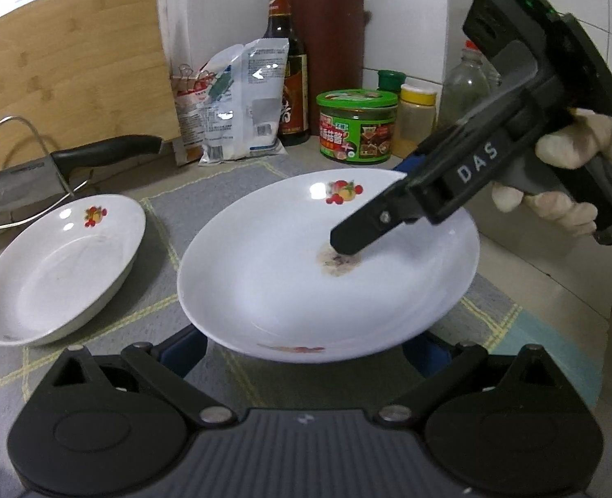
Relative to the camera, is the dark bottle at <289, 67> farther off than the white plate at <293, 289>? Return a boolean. true
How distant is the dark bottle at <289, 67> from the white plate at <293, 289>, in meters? ~0.304 m
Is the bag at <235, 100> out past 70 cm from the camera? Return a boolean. false
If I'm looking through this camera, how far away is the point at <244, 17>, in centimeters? ~36.4 cm
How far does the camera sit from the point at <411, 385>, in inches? ~5.7 in
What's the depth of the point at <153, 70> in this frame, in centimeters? ~27.7 cm
